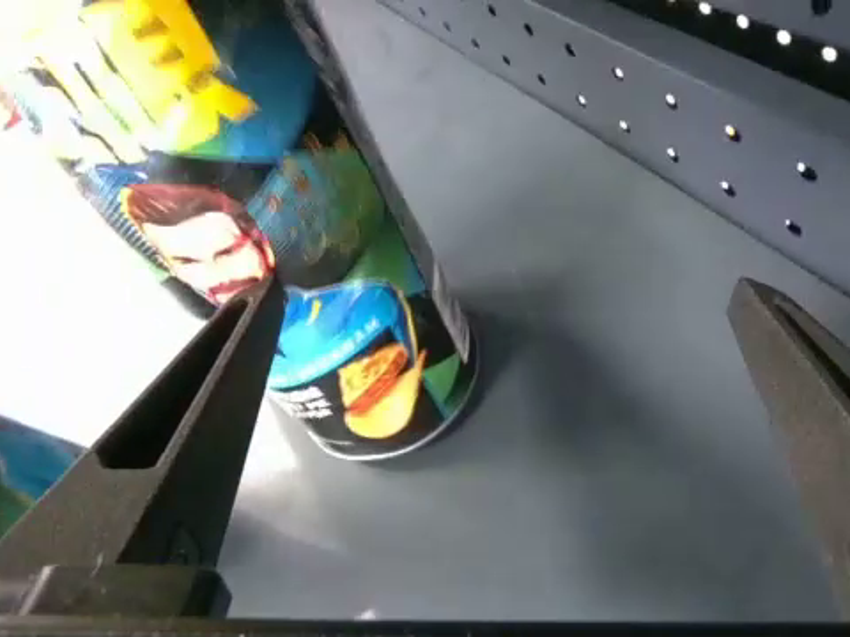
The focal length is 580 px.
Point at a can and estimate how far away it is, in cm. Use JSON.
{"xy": [183, 98], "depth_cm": 10.5}
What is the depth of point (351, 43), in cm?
32.6
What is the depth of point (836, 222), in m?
0.165
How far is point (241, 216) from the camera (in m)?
0.122
